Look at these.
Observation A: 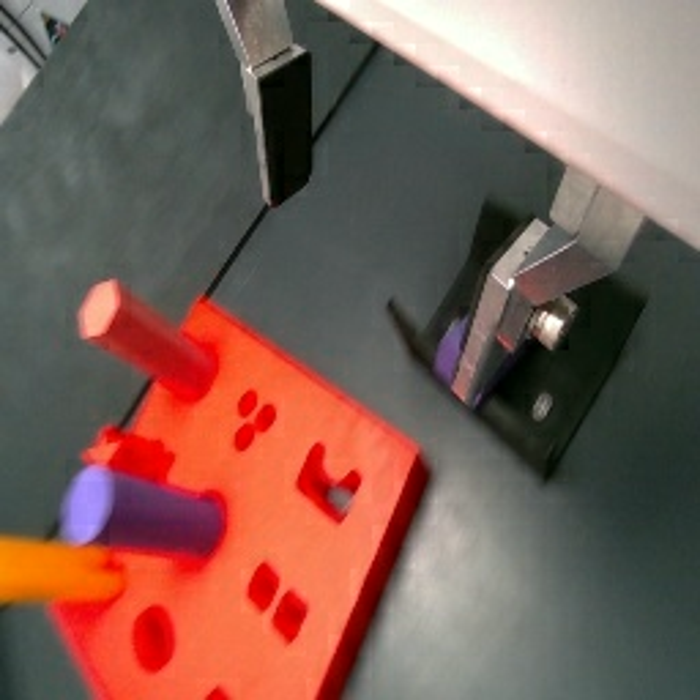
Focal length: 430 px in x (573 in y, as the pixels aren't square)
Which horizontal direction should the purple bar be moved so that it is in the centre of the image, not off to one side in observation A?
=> right
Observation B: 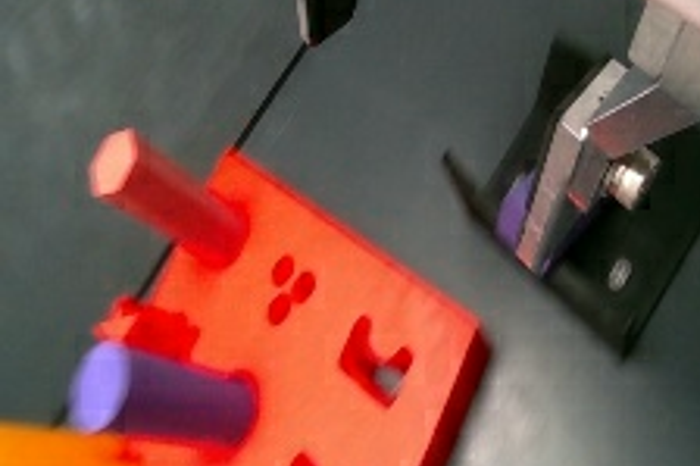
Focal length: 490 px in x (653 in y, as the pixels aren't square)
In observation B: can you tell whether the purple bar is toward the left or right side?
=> left
